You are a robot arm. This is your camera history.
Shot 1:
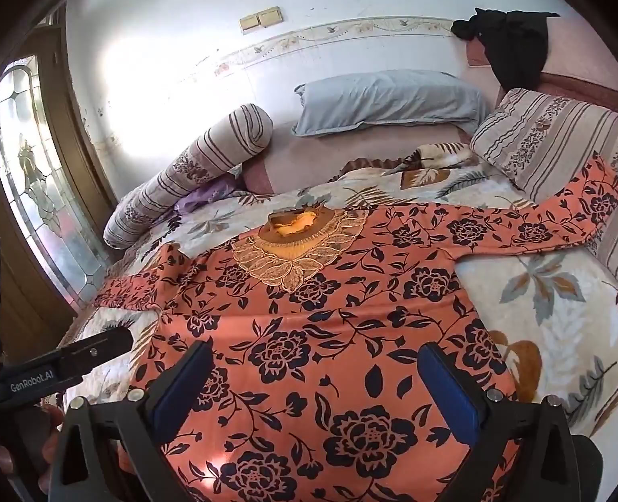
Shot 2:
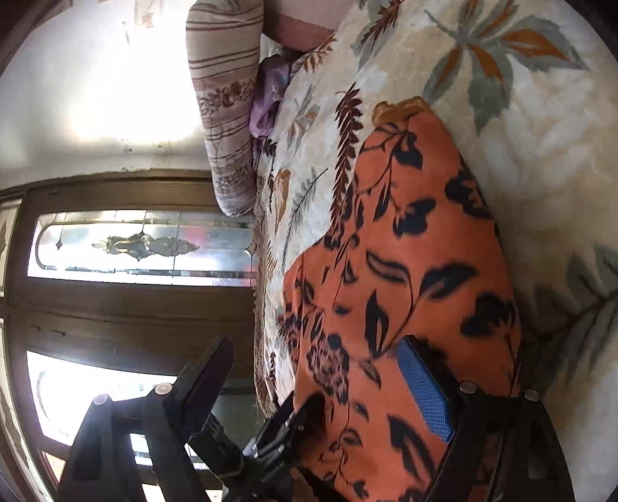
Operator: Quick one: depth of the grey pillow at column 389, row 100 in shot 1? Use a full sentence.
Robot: The depth of the grey pillow at column 389, row 100 in shot 1 is 22 in.
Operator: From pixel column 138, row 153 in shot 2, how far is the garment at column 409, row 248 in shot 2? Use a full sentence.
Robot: The direct distance between pixel column 138, row 153 in shot 2 and the garment at column 409, row 248 in shot 2 works out to 57 in.
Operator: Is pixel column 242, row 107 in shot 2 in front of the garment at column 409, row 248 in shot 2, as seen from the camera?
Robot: no
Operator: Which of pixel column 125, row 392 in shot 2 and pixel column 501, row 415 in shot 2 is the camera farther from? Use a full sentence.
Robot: When pixel column 125, row 392 in shot 2 and pixel column 501, row 415 in shot 2 are compared by camera distance, the farther is pixel column 125, row 392 in shot 2.
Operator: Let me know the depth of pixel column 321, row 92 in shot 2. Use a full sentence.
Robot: The camera is separated from pixel column 321, row 92 in shot 2 by 15 in.
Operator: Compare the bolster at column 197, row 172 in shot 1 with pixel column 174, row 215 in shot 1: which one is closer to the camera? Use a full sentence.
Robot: Comparing the bolster at column 197, row 172 in shot 1 and pixel column 174, row 215 in shot 1, the smaller distance from the camera belongs to the bolster at column 197, row 172 in shot 1.
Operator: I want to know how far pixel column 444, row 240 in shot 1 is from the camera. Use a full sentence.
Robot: The camera sees pixel column 444, row 240 in shot 1 at a depth of 14 in.
